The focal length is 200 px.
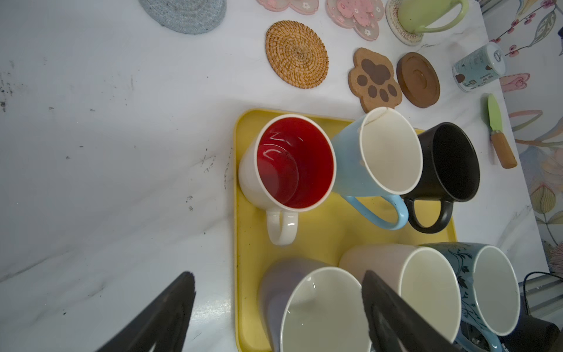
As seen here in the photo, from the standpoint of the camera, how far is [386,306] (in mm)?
75

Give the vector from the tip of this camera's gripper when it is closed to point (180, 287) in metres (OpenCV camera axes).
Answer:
(-0.041, -0.005, -0.011)

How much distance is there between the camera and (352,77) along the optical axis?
334 millimetres

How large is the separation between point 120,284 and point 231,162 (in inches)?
6.03

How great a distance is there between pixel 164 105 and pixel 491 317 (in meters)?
0.428

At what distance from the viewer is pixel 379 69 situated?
14.27 inches

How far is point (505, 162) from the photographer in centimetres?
42.6

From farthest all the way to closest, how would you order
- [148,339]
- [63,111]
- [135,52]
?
[135,52]
[63,111]
[148,339]

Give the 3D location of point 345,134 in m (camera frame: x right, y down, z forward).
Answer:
(0.070, -0.036, 0.207)

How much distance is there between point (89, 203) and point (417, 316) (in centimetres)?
25.8

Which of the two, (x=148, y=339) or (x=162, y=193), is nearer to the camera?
(x=148, y=339)

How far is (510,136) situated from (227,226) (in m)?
0.723

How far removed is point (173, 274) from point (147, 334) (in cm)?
16.0

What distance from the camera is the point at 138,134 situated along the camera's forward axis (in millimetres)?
213

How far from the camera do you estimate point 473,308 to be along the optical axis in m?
0.199

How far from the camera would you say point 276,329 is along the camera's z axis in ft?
0.494

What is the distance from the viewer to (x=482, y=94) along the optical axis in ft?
1.625

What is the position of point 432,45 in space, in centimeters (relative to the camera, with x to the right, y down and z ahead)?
(35.6, -27.2, 45.6)

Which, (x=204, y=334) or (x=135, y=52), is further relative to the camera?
(x=135, y=52)

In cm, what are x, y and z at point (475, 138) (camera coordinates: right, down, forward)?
(44.6, -7.0, 44.7)

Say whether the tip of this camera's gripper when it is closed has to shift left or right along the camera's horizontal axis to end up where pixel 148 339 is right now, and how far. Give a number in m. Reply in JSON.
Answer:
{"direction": "left", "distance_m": 0.041}

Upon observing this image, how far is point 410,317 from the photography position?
66mm

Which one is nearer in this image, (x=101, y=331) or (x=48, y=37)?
(x=101, y=331)

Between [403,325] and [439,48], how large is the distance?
0.609m

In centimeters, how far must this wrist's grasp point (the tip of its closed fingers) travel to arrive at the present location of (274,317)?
8.6

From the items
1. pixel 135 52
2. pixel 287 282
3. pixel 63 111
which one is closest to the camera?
pixel 287 282

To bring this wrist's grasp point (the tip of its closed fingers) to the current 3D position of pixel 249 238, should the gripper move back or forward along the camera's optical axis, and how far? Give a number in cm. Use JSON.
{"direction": "forward", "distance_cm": 13.7}
